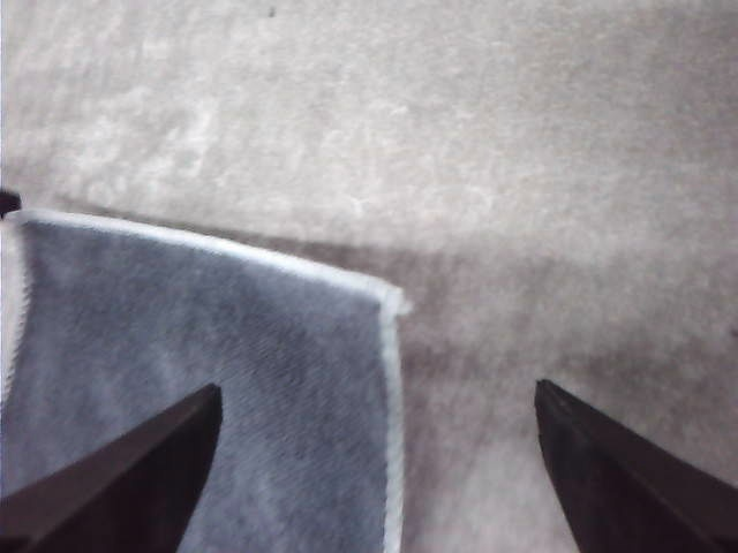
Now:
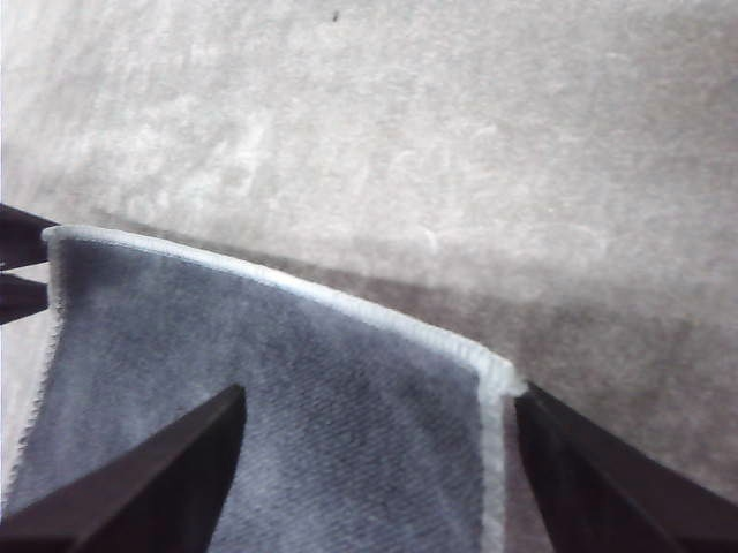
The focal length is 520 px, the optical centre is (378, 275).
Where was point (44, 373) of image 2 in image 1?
[14, 351]
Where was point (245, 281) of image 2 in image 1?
[197, 252]
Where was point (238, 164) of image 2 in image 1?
[188, 148]
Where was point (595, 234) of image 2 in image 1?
[483, 193]
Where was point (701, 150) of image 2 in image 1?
[562, 120]
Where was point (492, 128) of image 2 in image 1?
[404, 108]
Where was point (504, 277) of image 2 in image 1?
[414, 233]
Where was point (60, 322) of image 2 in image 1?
[27, 301]
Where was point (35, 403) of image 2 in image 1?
[7, 379]
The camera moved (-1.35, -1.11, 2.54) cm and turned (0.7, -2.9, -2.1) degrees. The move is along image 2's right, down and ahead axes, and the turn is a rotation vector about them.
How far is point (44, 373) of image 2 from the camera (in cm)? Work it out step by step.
In image 1: (14, 351)
Lens distortion: small
Corrected for the turn = (14, 351) rotated by (-0.7, 2.9, 2.1) degrees = (49, 342)
Parallax in y = 342 − 373 = -31 px
Pixels from centre = 342 − 275 = 67 px
Depth = (focal length × move down − pixels from centre × move ahead) ÷ parallax = (520 × (-1.11) − 67 × 2.54) ÷ (-31) = (-577.2 − 170.18) ÷ (-31) = -747.38 ÷ (-31) = 24.1 cm
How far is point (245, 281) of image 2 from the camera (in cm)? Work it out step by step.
In image 1: (197, 252)
Lens distortion: small
Corrected for the turn = (197, 252) rotated by (-0.7, 2.9, 2.1) degrees = (227, 253)
Parallax in y = 253 − 281 = -28 px
Pixels from centre = 253 − 275 = -22 px
Depth = (focal length × move down − pixels from centre × move ahead) ÷ parallax = (520 × (-1.11) − (-22) × 2.54) ÷ (-28) = (-577.2 − (-55.88)) ÷ (-28) = -521.32 ÷ (-28) = 18.6 cm
